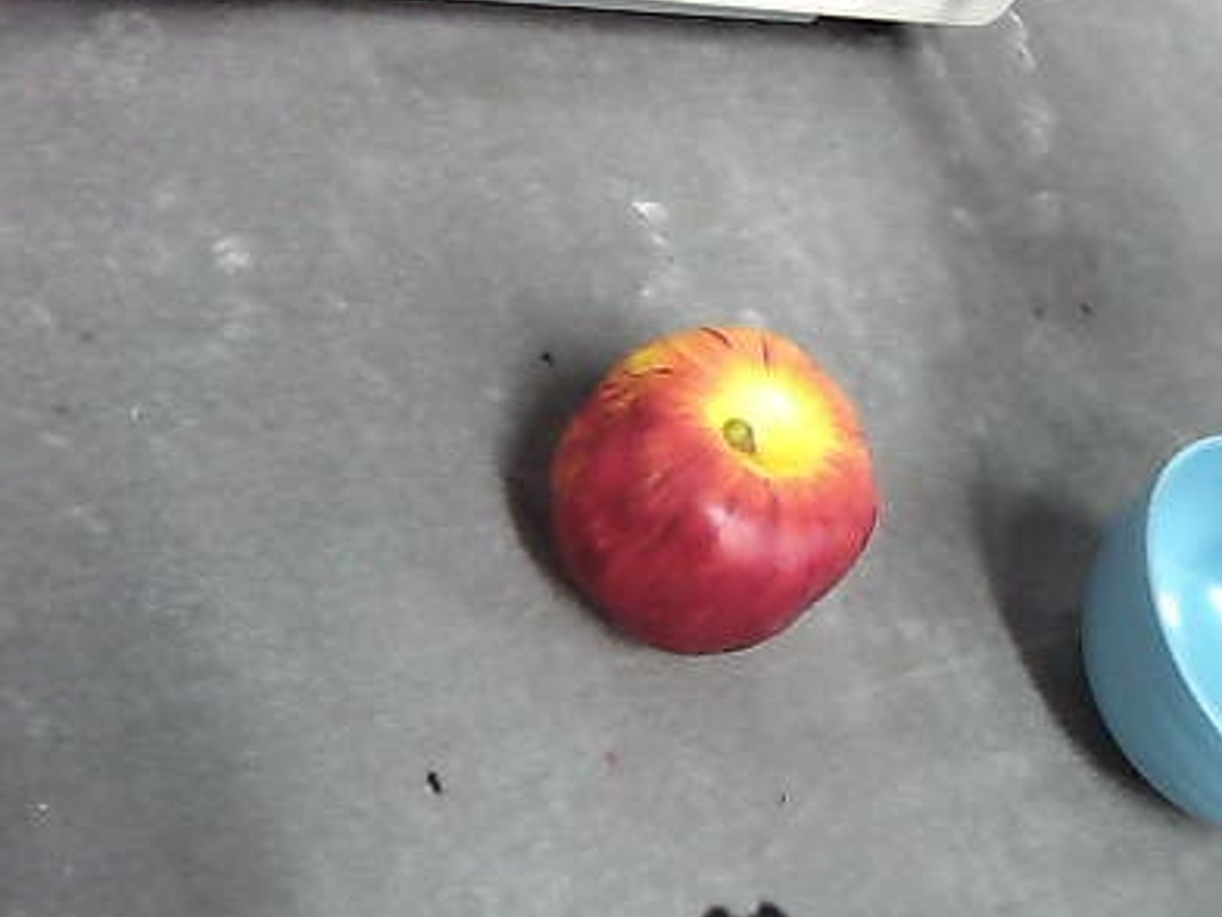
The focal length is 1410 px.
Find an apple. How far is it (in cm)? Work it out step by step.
Position in the image: (712, 478)
Edge pixels: (596, 605), (827, 374)
Span in the image = sqrt((827 - 596)^2 + (605 - 374)^2) = 327 px
Actual span ≈ 7.8 cm
Depth = focal length * actual span / span in the image = 1410 * 7.8 / 327 = 33.6 cm
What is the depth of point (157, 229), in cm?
33.8
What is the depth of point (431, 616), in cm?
33.2
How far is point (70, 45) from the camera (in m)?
0.346
